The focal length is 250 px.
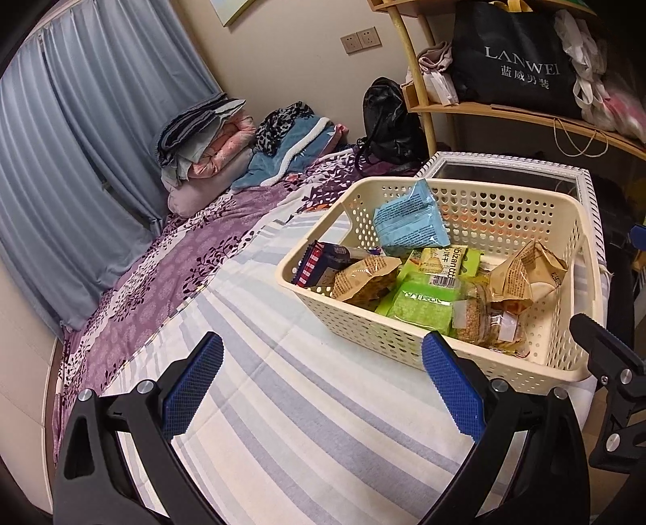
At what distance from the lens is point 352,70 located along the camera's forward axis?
2.660 ft

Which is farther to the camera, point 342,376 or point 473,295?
point 342,376

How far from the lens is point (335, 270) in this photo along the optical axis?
249 millimetres

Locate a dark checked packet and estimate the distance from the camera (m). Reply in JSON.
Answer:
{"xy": [327, 259], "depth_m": 0.239}

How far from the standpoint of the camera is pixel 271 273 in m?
0.453

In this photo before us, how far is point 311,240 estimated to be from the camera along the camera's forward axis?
274 mm

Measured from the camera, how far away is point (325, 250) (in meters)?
0.233

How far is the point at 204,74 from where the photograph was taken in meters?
1.165

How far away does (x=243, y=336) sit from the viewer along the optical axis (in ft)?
1.161

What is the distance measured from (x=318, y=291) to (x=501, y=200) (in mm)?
225

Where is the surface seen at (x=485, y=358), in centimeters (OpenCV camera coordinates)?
(9.5, 5.3, 11.2)

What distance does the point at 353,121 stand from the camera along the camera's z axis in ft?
3.383

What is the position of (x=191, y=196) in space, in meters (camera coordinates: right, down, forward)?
(-0.688, -0.363, 1.166)

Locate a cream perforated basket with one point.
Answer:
[541,376]

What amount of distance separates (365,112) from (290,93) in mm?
553

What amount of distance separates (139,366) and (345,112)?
128.8 cm

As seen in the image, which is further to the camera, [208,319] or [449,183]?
[208,319]

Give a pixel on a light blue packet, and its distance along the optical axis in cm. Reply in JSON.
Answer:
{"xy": [410, 220], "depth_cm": 27.5}

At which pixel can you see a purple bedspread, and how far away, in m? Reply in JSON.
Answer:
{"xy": [170, 263], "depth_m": 0.932}

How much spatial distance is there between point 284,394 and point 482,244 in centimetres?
30.0
